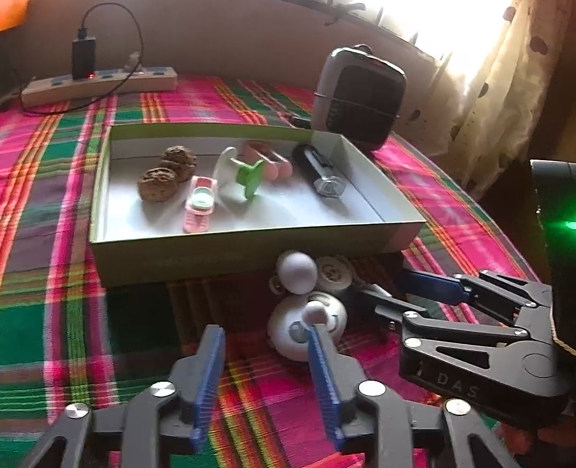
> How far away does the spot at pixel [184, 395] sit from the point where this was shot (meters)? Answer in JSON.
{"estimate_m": 0.069}
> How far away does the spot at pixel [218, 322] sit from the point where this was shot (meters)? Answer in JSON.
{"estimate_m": 0.149}
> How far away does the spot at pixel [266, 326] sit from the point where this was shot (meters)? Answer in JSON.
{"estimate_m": 0.156}
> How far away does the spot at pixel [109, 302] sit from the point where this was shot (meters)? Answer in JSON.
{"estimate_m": 0.134}
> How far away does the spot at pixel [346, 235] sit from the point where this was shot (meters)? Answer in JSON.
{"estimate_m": 0.188}
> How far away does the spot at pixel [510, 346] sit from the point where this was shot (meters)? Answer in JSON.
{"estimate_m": 0.095}
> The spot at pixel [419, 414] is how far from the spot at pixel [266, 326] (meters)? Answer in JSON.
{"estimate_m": 0.103}
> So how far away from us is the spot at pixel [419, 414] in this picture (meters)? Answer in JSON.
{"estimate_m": 0.066}
